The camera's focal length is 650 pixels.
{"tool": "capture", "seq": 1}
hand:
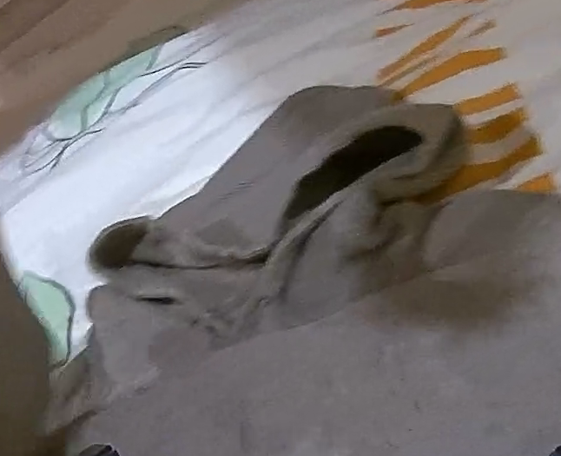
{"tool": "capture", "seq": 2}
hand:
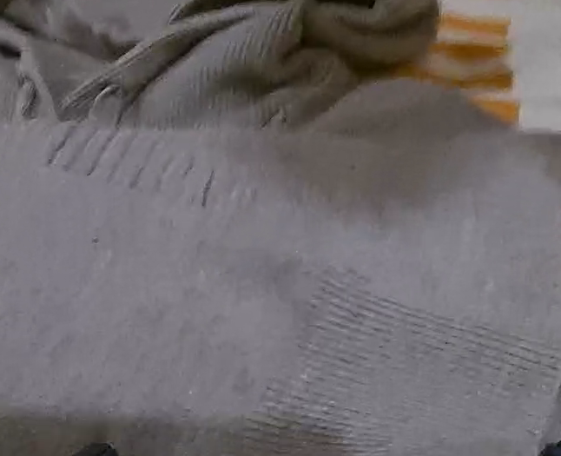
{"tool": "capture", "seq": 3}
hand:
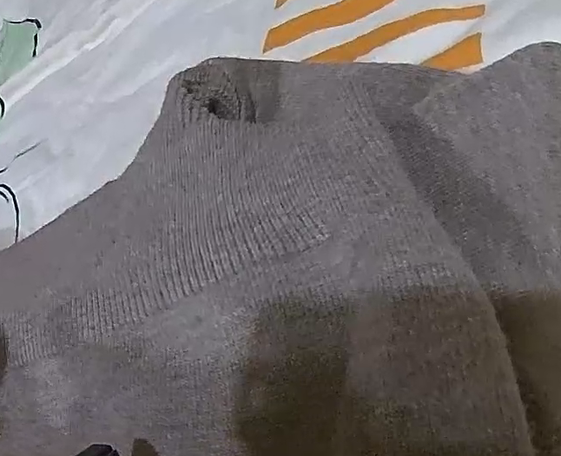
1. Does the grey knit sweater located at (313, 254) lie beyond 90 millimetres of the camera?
yes
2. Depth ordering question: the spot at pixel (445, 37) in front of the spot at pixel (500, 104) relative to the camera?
no
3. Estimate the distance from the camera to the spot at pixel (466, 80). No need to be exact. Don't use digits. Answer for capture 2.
two hundred seventy-five millimetres
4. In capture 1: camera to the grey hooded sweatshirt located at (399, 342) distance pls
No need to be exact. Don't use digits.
two hundred eighty-six millimetres
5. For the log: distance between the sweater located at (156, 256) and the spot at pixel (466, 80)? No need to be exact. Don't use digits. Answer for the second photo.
one hundred sixty-three millimetres
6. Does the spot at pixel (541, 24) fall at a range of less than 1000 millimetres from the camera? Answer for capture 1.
yes
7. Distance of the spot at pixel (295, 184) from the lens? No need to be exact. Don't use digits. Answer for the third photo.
one hundred sixty-four millimetres
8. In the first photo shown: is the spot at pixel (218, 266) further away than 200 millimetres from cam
yes
